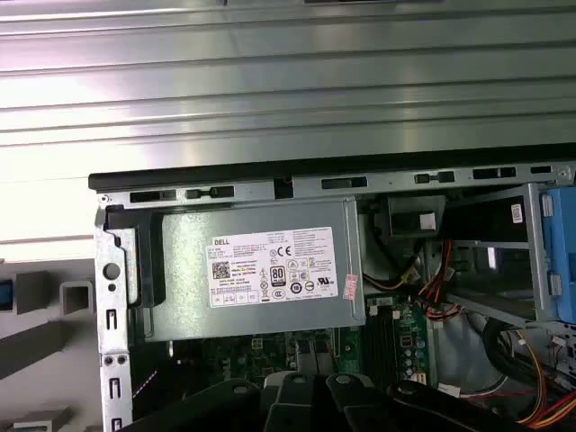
1. Tell me the depth offset from the spot at pixel [563, 269] to the spot at pixel [369, 13]. (in m) No need to be exact.
The front-to-back separation from the spot at pixel [563, 269] back to the spot at pixel [369, 13] is 0.18 meters.
2. At what distance from the camera does the spot at pixel [125, 313] appear? (in m) No need to be exact.
Along the camera's viewing axis, the spot at pixel [125, 313] is 0.20 meters out.
3. From where this photo was taken, how far away is the spot at pixel [53, 400]? (in m) No need to be exact.
The camera sees the spot at pixel [53, 400] at a depth of 0.36 meters.
4. how far away is the spot at pixel [371, 354] from the camera in this shot
(in m) No need to be exact.
Looking through the camera, the spot at pixel [371, 354] is about 0.35 meters away.
5. In this picture, how far from the camera is the spot at pixel [467, 328]? (in m) No need to be exact.
Relative to the camera, the spot at pixel [467, 328] sits at a depth of 0.37 meters.
